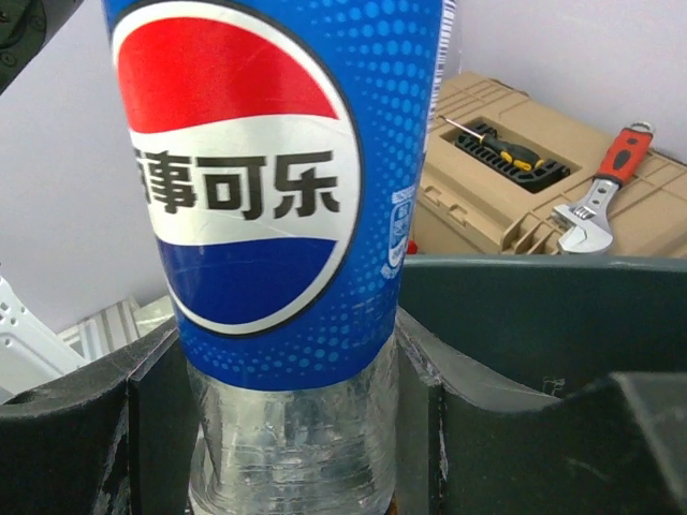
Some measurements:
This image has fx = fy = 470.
[request] The spot at pixel column 386, row 398 vs the spot at pixel column 261, row 269, which is nearer the lens?
[reply] the spot at pixel column 261, row 269
[request] closer one? the spot at pixel column 660, row 365 / the spot at pixel column 185, row 356
[reply] the spot at pixel column 185, row 356
[request] How far from the camera would you say the spot at pixel column 215, row 442 is?
[reply] 4.2 in
[request] I want to know how far the spot at pixel column 537, row 382 is from the camera.
[reply] 15.3 in
[request] How far off is the spot at pixel column 142, row 342 from whoever took this picture?
[reply] 4.1 in
